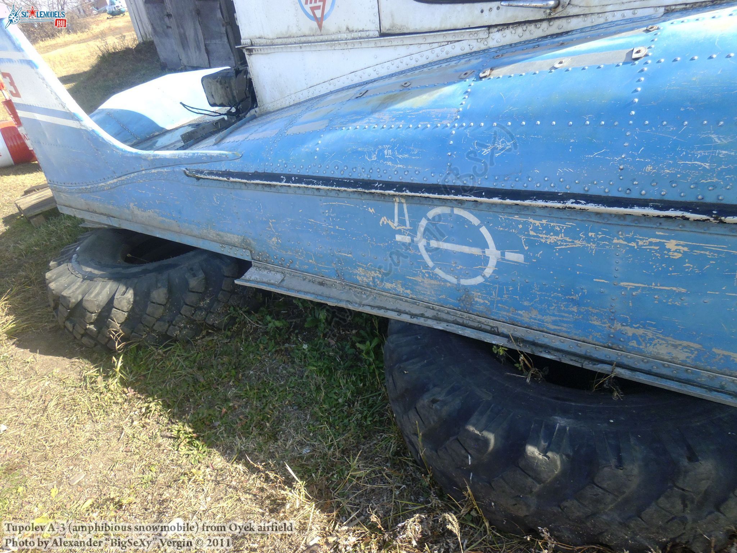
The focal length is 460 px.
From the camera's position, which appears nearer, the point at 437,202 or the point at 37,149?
the point at 437,202

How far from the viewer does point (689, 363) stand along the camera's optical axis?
164cm

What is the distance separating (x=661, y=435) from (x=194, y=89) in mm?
4901

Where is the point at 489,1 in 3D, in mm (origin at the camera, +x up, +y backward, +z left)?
(1297, -2193, -571)

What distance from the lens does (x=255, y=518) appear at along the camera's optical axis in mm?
2232

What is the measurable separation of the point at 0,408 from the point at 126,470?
4.07 ft

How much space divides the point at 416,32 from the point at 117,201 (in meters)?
2.35

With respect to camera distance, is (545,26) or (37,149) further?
(37,149)

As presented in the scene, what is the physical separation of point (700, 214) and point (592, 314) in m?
0.50

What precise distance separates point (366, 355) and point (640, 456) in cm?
157

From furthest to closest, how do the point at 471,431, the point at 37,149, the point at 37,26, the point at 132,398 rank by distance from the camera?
the point at 37,26
the point at 37,149
the point at 132,398
the point at 471,431

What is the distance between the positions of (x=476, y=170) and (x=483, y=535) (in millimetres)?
1536

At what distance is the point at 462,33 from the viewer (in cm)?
232

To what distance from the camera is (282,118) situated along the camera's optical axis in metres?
2.82

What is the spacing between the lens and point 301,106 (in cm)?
290

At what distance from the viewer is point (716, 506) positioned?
5.28ft

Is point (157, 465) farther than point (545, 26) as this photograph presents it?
Yes

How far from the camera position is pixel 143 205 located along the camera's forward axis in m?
3.18

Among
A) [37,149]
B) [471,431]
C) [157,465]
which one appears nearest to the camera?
[471,431]

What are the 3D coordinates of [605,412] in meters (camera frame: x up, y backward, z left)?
(-0.54, -1.85, -0.95)

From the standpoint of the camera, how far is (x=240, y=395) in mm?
2893

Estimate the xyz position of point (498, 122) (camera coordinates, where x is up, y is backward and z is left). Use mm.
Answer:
(604, -1822, -512)

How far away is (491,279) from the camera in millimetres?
1940
